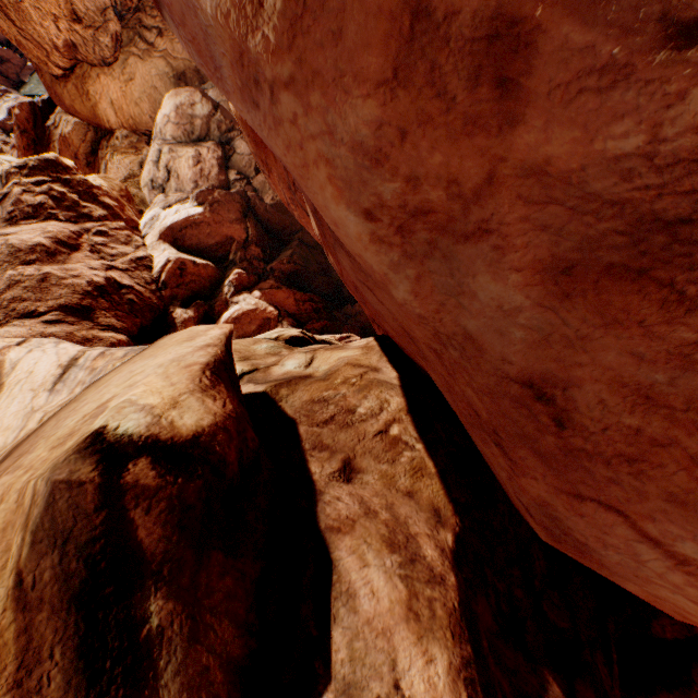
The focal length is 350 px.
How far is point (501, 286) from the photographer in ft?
10.3

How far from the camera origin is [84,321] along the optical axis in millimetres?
16734

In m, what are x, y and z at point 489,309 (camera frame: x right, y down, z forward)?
(1.36, -0.39, 3.38)

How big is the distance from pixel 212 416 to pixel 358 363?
13.1 ft

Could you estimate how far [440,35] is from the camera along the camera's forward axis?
2043 mm

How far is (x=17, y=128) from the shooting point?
37969 mm

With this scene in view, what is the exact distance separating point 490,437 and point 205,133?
34926 millimetres

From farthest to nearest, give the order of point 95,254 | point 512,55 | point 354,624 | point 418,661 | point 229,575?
point 95,254, point 354,624, point 418,661, point 229,575, point 512,55

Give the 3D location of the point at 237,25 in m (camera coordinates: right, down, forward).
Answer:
(-0.95, -2.75, 2.97)

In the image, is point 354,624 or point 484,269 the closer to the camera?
point 484,269

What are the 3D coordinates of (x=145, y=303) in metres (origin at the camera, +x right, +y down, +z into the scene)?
(-11.06, -2.46, 18.97)

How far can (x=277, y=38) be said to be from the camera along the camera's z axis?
8.83ft

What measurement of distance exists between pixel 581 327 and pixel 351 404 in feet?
14.8

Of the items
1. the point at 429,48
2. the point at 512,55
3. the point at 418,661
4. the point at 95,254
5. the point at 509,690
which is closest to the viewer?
the point at 512,55

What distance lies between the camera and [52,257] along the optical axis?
17750mm

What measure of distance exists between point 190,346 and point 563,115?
508 centimetres

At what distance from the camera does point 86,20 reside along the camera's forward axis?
26.7 metres

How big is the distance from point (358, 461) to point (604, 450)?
12.6 ft

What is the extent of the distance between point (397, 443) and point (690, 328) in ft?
14.8

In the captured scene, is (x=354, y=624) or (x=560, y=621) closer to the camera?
(x=354, y=624)

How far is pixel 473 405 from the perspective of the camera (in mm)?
4227

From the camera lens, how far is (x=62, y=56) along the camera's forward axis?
94.0 feet
